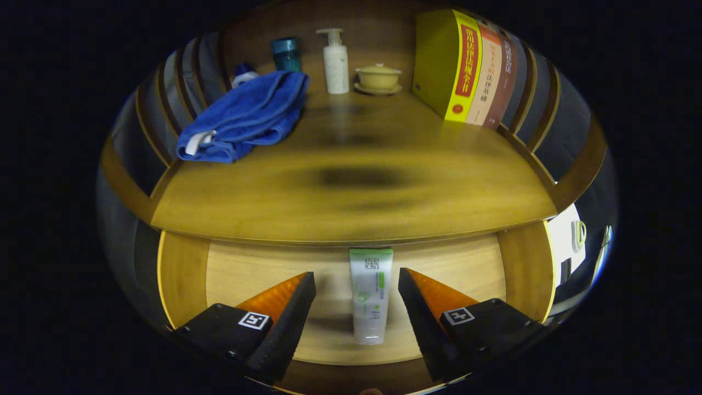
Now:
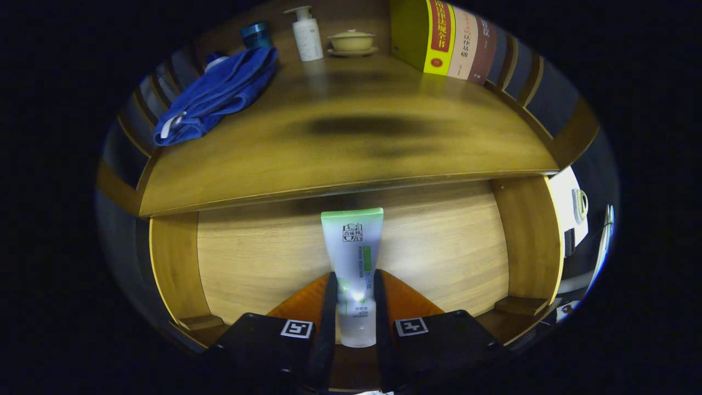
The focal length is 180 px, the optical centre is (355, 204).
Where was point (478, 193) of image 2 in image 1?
[482, 238]
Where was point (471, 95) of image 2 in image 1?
[484, 144]
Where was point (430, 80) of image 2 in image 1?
[449, 130]
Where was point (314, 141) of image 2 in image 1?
[342, 187]
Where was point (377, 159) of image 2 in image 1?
[400, 210]
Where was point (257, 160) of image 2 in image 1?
[285, 198]
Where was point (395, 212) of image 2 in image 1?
[404, 255]
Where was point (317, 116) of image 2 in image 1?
[345, 161]
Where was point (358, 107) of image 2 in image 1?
[383, 156]
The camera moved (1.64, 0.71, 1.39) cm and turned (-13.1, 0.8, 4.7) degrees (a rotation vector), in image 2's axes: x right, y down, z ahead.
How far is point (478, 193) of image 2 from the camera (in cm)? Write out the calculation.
Same point in image 1: (482, 238)
Lens distortion: too large to triangulate
Estimated depth ≈ 23.6 cm
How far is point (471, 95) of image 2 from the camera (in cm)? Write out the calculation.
Same point in image 1: (484, 144)
Lens distortion: too large to triangulate
Estimated depth ≈ 15.4 cm
